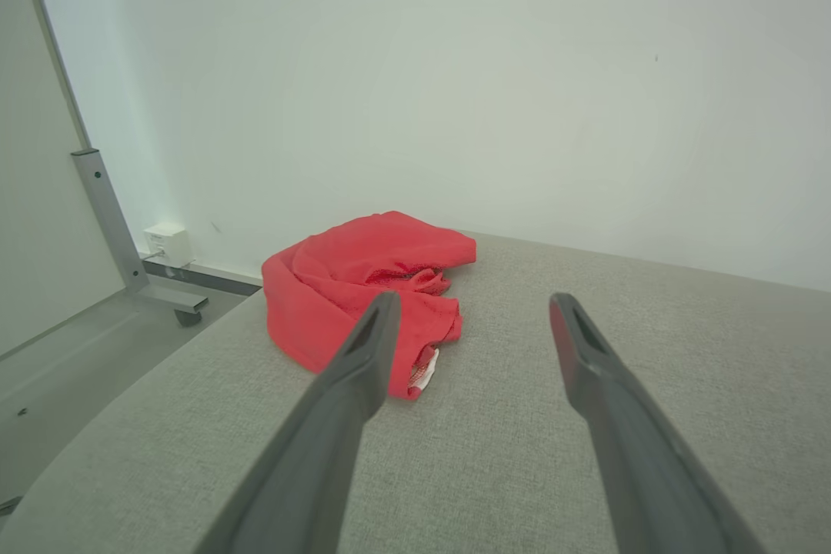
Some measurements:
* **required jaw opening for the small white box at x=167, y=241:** 9.7 centimetres.
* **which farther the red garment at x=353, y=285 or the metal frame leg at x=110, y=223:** The metal frame leg.
